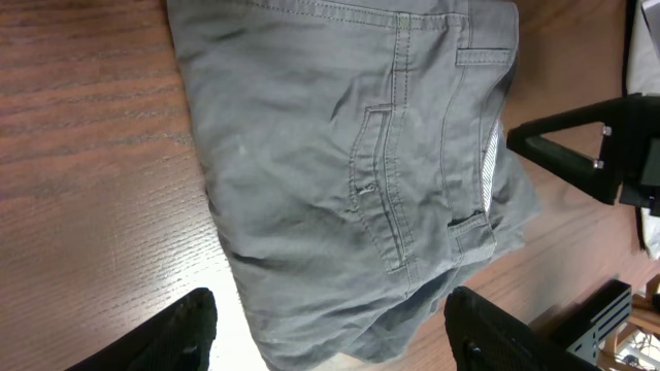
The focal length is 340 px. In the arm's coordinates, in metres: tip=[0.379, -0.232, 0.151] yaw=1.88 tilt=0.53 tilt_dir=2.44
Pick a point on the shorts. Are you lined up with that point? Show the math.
Shorts: at (351, 176)
Spot straight below the gripper: (233, 201)
Error right in the image ~ 0.086 m
Error up in the image ~ 0.012 m
Image right, in the arm's axes = (cos(yaw), sin(yaw)) = (cos(1.88), sin(1.88)) = (-0.304, 0.953)
Image up, in the arm's axes = (-sin(yaw), cos(yaw)) = (-0.953, -0.304)
Move = error right * image right + error up * image up = 0.086 * (-0.304, 0.953) + 0.012 * (-0.953, -0.304) = (-0.038, 0.078) m
Goal = tip + move = (0.379, -0.232) + (-0.038, 0.078) = (0.341, -0.154) m
Length of the move = sqrt((-0.038)**2 + 0.078**2) = 0.087 m
Lined up (within 0.02 m)? 0.087 >= 0.02, so no
